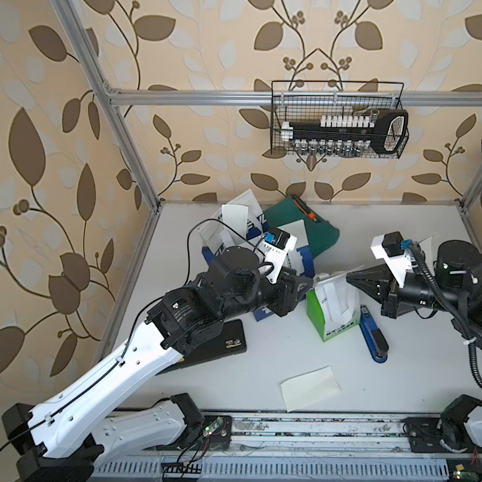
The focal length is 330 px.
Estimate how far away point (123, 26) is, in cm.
81.3
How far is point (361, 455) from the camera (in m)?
0.732
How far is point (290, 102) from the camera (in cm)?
93.3
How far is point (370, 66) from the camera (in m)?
0.879
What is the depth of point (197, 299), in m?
0.482
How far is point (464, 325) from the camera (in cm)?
48.7
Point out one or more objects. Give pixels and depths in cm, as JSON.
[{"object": "black tool set in basket", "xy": [385, 130], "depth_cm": 85.4}, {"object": "orange black utility knife", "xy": [296, 199], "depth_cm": 110.2}]
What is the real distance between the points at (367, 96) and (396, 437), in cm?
87.4
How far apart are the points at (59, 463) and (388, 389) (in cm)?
69.5
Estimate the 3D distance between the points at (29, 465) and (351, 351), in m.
0.695
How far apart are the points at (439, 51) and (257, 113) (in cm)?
51.4
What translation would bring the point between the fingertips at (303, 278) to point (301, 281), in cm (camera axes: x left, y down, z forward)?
0.8, -0.2, -6.7
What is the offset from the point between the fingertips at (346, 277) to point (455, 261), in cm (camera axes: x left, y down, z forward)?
-13.5, -4.2, -14.6
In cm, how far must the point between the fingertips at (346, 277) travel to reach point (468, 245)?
21.7
